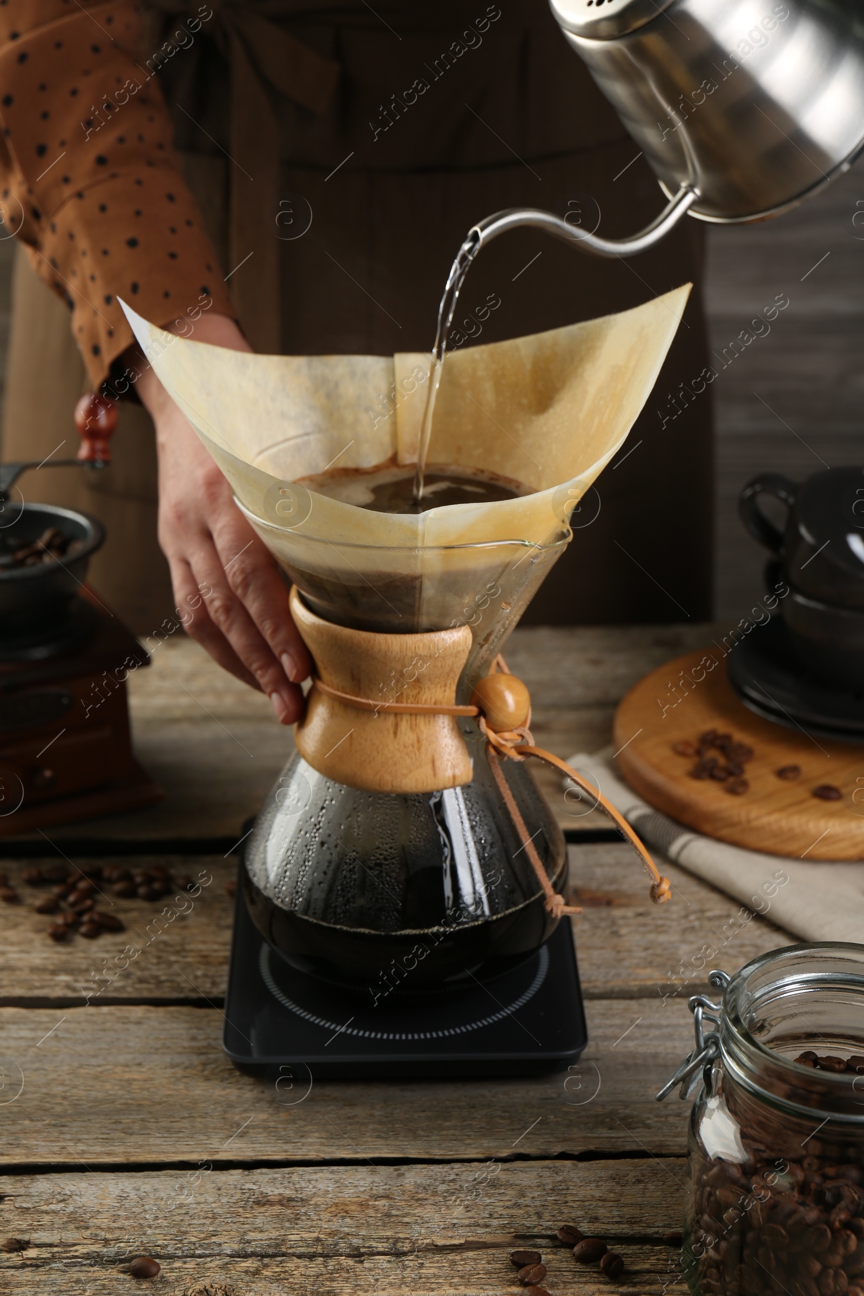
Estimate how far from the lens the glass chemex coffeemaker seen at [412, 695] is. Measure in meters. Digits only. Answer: 0.648
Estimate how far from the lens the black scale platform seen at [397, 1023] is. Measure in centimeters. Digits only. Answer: 68.2
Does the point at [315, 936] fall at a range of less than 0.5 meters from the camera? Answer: no
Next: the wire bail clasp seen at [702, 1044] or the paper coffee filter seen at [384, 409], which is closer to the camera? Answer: wire bail clasp
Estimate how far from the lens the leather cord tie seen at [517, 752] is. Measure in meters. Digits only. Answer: 0.664
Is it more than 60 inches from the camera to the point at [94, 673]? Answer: no
